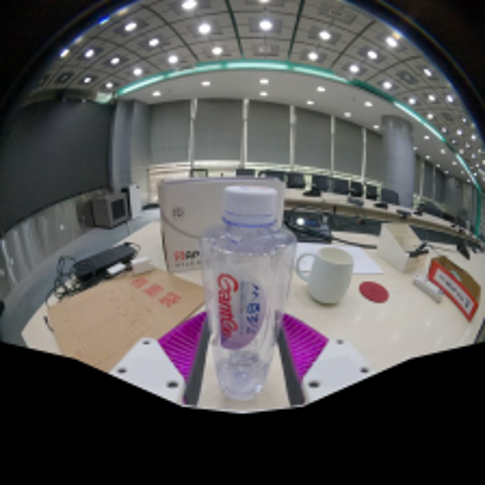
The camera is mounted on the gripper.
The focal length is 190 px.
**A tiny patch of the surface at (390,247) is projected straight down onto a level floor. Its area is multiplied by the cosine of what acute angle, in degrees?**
88

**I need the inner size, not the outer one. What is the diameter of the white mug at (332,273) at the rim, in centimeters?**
7.7

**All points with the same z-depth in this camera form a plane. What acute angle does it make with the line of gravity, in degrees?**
22

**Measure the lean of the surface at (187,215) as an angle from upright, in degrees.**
0

